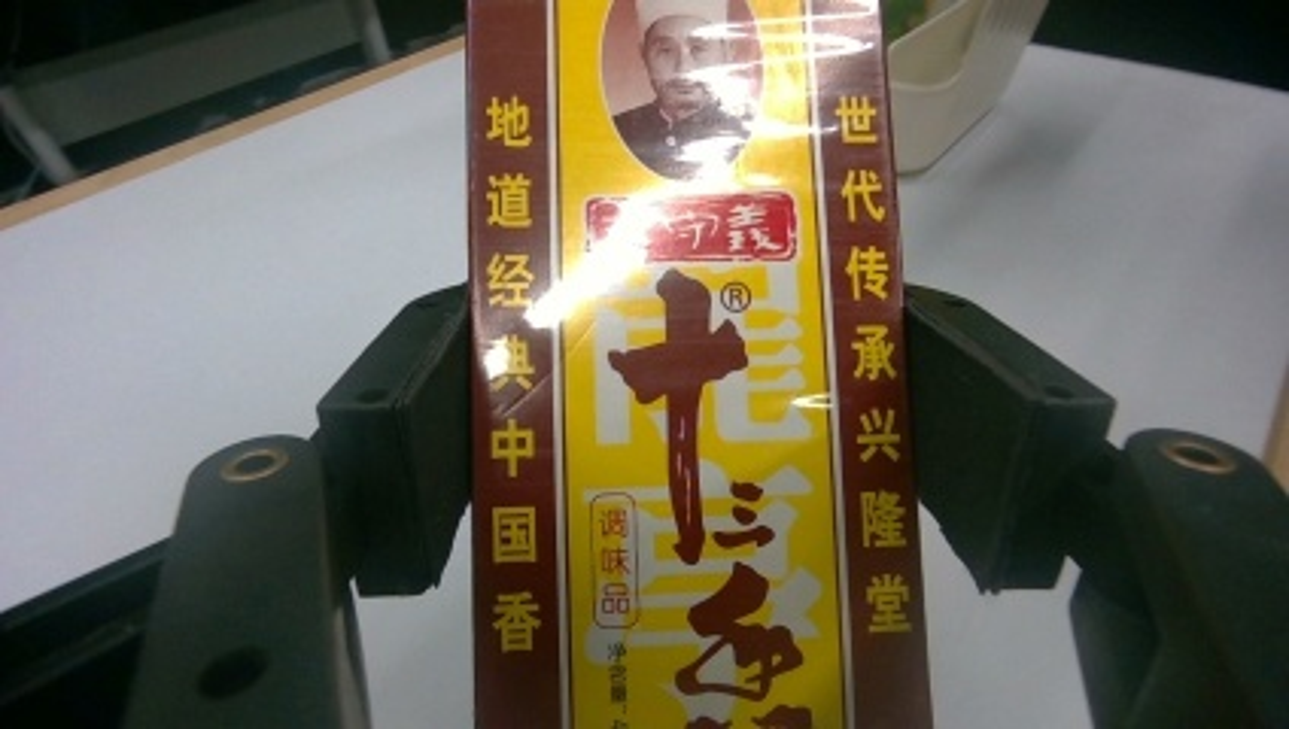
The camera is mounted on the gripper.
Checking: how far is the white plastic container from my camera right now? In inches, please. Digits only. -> 12.9
